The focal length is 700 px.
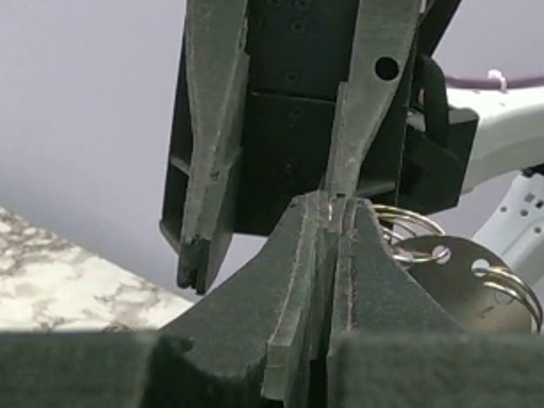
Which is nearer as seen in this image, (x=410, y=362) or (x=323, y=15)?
(x=410, y=362)

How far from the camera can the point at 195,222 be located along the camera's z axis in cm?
17.5

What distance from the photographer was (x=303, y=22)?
23.7 cm

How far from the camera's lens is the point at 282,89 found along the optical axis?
24.1 cm

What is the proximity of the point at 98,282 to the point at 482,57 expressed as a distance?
19.09 inches

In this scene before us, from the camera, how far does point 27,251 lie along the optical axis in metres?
0.785

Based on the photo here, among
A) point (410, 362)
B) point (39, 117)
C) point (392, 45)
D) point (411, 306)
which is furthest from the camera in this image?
point (39, 117)

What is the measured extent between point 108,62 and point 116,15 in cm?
5.6

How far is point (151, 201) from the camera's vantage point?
0.852 meters

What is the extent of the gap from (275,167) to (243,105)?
0.025 metres

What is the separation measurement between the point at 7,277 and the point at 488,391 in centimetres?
73.9

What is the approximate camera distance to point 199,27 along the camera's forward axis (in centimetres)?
21.7

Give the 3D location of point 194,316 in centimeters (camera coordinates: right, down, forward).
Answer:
(-0.9, 1.3, 8.7)

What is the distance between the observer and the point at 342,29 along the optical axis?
235 mm

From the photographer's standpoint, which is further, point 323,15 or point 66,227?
point 66,227

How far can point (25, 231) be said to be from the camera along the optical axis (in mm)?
822

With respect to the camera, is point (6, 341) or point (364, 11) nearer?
point (6, 341)

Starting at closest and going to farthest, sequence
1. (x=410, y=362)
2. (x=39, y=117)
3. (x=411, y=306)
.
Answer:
(x=410, y=362)
(x=411, y=306)
(x=39, y=117)

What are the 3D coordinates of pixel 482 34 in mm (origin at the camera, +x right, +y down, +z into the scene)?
(234, -187, 737)

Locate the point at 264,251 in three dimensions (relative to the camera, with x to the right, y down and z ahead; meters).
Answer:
(-0.001, 0.007, 0.111)

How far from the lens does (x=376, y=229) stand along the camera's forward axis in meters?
0.120

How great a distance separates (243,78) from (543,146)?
11.48 inches

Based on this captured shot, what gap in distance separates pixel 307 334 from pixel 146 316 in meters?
0.686
